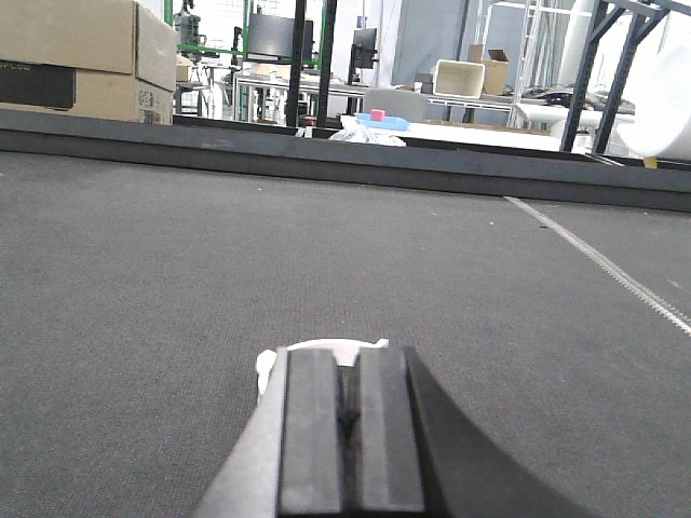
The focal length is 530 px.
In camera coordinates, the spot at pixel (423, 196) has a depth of 95.8 cm.
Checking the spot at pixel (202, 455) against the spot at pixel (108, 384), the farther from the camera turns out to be the spot at pixel (108, 384).
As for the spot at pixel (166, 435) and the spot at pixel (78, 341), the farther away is the spot at pixel (78, 341).
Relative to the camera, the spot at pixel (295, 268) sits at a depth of 60.8 cm.
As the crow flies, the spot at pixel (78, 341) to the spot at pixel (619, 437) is 40.8 cm.
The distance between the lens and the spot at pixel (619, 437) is 37.1 cm.
